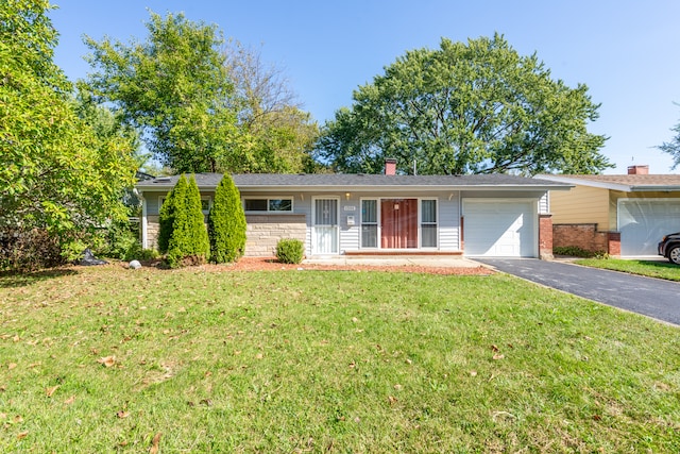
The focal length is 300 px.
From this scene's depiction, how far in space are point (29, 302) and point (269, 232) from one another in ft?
21.2

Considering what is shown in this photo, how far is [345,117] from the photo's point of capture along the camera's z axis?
24000 millimetres

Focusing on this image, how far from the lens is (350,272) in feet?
24.3

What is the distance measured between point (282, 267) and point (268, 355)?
536 centimetres

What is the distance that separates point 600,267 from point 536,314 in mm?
6808

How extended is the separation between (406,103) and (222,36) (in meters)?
13.3

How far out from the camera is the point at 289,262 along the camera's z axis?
8.88 meters

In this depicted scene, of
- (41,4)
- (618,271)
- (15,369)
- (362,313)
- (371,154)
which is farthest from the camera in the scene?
(371,154)

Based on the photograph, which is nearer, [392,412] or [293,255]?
[392,412]

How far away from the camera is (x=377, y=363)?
282 centimetres

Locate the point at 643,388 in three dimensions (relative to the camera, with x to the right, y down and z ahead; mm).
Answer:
(2453, 1306, 2389)

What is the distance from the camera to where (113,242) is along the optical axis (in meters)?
10.1

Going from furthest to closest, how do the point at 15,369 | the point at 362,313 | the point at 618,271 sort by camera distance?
1. the point at 618,271
2. the point at 362,313
3. the point at 15,369

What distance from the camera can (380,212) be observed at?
11.1m

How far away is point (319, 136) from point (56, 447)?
25.1 meters

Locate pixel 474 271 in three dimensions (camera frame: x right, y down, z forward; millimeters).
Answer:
(3531, 1172, 7762)

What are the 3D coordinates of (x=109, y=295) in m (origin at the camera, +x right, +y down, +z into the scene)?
(-4.05, 1.20, 5.20)

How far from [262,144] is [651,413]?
19.4 m

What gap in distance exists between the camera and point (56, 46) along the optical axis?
24.4 feet

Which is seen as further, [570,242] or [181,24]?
[181,24]

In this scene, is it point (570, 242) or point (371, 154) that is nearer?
point (570, 242)

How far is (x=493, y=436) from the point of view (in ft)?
6.29

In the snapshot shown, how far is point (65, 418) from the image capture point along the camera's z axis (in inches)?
81.4
